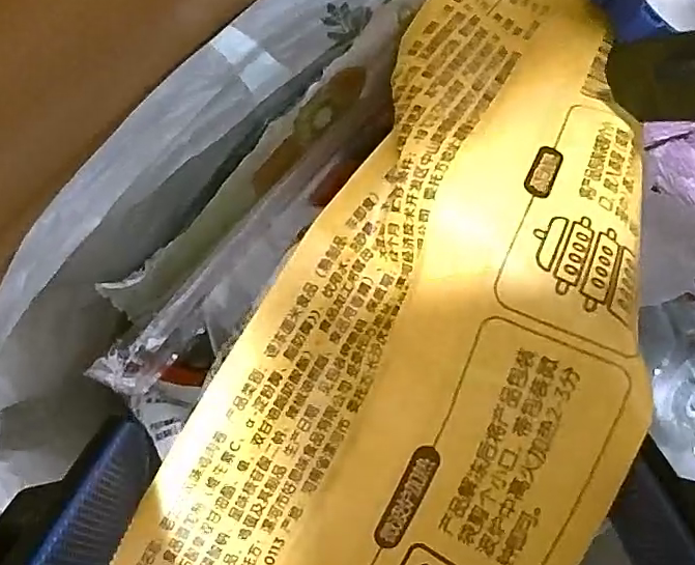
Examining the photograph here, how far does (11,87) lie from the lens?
8.7 cm

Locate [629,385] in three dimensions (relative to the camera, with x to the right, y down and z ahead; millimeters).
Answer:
(44, 16, 92)

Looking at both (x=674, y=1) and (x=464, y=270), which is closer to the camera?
(x=464, y=270)

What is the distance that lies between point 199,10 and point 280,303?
2.25 inches

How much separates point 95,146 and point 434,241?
0.239ft

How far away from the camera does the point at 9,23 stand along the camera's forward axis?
2.93 inches

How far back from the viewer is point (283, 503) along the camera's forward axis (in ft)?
0.326

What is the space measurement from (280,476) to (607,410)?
53mm

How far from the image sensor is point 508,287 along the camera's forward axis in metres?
0.098

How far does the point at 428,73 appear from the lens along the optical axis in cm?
11.4

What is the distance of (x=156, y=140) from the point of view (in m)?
0.110

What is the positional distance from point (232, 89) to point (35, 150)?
0.039m

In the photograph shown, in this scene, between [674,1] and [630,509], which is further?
[674,1]

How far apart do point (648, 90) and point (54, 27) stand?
99 millimetres

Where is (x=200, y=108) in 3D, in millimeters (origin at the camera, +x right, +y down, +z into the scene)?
(-27, -32, 111)

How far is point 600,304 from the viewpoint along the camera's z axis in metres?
0.096

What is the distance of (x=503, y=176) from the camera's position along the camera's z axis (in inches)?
4.14

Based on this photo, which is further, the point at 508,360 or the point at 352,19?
the point at 352,19

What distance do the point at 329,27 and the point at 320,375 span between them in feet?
0.214

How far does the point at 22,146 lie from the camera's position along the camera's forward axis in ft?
0.335

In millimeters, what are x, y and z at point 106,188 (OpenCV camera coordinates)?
(-44, -17, 108)
